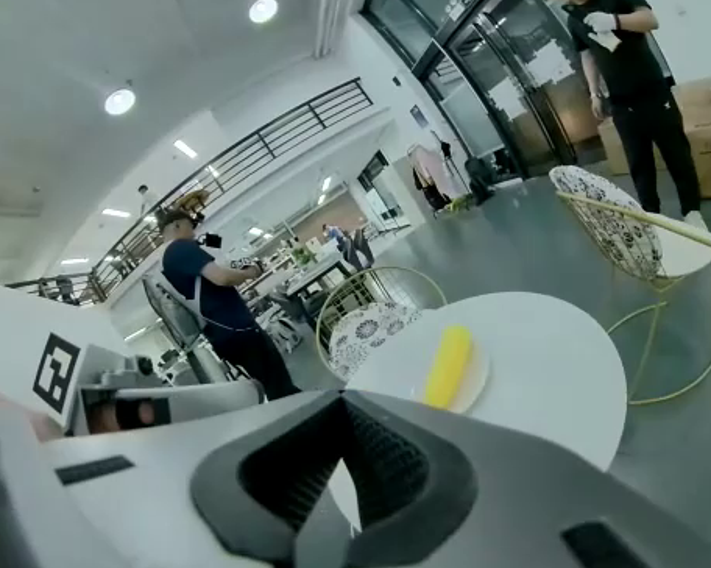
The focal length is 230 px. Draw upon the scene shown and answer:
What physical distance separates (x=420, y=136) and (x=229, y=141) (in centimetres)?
392.0

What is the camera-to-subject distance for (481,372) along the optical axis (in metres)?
0.35

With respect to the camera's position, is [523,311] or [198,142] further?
[198,142]

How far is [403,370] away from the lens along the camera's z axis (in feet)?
1.54

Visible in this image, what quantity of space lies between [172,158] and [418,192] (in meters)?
5.44

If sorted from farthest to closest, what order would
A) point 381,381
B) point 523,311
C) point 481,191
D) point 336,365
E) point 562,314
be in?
point 481,191 → point 336,365 → point 381,381 → point 523,311 → point 562,314

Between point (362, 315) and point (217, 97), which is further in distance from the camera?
point (217, 97)

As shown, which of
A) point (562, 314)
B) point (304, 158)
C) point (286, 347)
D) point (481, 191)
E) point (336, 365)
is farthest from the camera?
point (304, 158)

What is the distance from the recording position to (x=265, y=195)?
14.552 ft

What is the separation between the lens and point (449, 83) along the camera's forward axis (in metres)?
3.29

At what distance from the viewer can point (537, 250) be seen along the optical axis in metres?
1.89

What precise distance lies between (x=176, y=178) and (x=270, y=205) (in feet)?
7.02

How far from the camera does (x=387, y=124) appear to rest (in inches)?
185.49

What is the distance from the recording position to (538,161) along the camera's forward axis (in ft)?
9.35

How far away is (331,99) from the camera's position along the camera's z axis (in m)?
4.32

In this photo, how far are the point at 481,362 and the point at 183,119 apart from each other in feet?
19.14

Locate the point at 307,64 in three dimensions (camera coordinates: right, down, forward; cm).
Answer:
(-104.8, -501.8, 414.6)

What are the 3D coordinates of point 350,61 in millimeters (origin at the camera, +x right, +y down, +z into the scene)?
(-83, -5111, 4201)

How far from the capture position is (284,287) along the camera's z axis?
8.380 ft

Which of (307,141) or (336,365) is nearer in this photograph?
(336,365)

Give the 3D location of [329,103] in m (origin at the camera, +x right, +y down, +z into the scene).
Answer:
(-0.539, -3.955, 4.397)

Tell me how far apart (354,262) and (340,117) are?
407.2 centimetres

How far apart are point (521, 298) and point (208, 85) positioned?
5581mm
